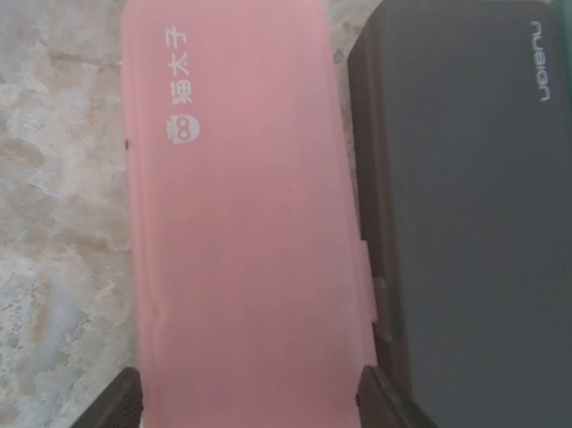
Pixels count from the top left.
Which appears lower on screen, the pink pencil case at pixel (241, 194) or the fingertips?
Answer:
the fingertips
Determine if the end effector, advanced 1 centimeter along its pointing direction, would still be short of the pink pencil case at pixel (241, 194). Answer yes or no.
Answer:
yes
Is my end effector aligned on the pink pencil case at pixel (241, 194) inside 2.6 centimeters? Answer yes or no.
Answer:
no
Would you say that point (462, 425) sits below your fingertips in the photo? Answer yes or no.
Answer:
yes
